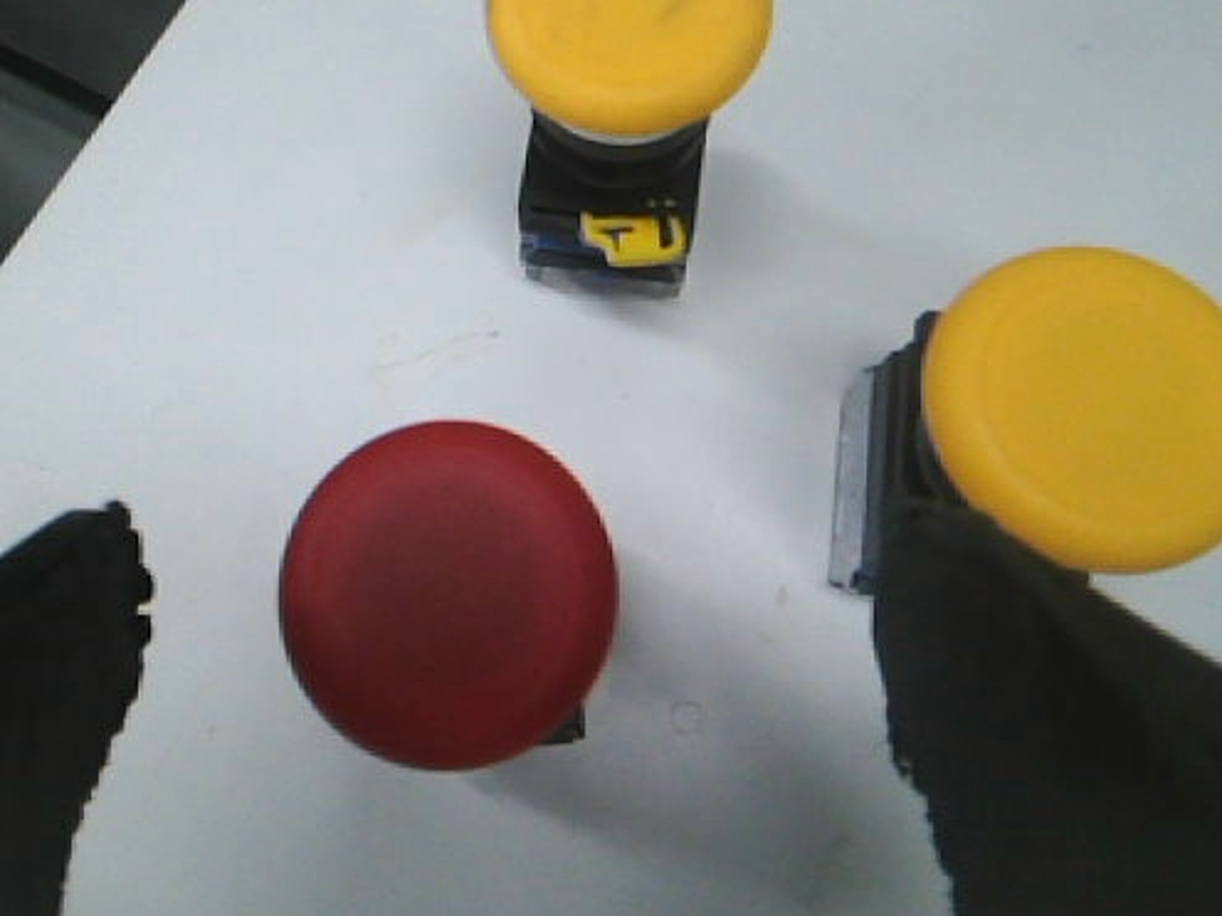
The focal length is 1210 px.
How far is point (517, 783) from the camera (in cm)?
19.8
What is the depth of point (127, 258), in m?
0.231
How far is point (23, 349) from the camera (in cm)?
22.6
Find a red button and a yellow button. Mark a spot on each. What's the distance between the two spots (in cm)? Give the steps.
Red button: pixel (450, 574), depth ≈ 13.6 cm
Yellow button: pixel (1097, 401), depth ≈ 13.8 cm
Offset in the image plane ≈ 7.6 cm
Depth offset = 13.8 - 13.6 = 0.2 cm
Total distance = √(offset in the image plane² + depth offset²) = √(7.6² + 0.2²) = 7.6 cm
